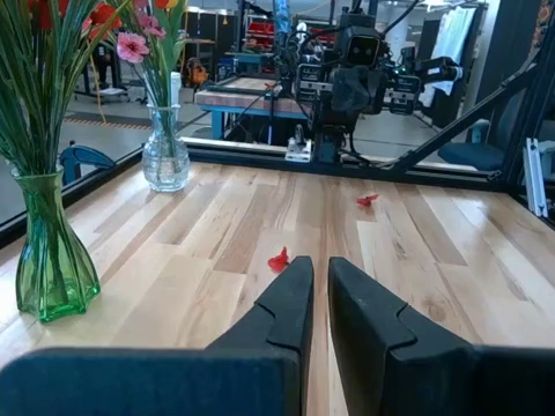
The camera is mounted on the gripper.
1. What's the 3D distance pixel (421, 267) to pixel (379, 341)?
16.4 in
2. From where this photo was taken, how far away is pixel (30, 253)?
12.3 in
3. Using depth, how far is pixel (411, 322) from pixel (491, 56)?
152.6 in
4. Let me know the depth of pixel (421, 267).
17.5 in
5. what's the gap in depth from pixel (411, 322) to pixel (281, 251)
15.5 in
